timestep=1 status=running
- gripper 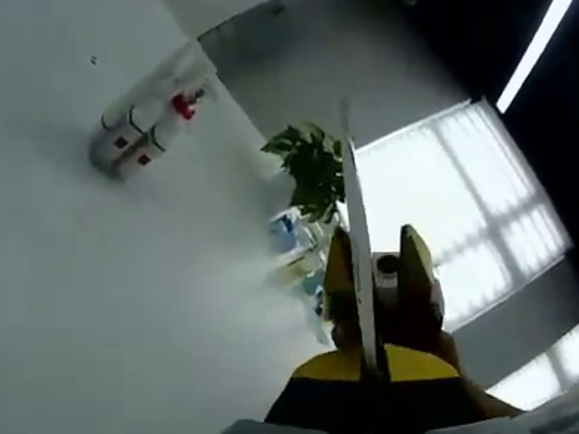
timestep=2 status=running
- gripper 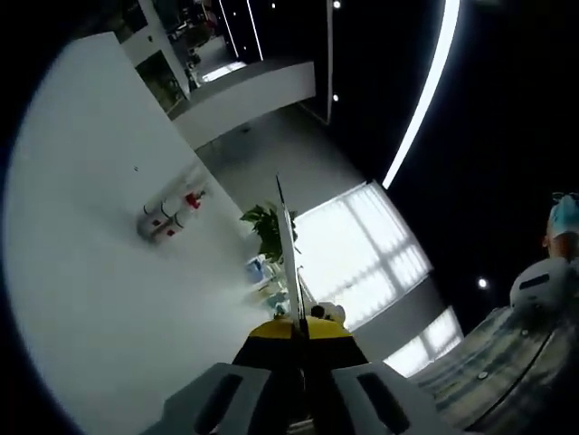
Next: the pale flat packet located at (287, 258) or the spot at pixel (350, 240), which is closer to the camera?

The pale flat packet located at (287, 258).

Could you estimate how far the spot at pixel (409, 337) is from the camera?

About 2.10 m.

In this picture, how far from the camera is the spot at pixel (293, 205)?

About 2.73 m.

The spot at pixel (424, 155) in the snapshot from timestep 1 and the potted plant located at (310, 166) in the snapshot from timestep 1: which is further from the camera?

The spot at pixel (424, 155) in the snapshot from timestep 1.

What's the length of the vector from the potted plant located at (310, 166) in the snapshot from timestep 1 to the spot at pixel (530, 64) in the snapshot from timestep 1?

About 1.72 m.

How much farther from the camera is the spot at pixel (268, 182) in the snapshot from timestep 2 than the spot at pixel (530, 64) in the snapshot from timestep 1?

1.46 m.

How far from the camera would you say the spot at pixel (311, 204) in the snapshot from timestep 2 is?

About 2.74 m.

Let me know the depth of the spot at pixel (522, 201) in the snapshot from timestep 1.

About 2.15 m.

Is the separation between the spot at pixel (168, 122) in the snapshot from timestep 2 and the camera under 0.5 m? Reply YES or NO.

NO.

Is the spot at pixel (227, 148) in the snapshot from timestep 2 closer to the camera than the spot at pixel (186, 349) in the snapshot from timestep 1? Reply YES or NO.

NO.

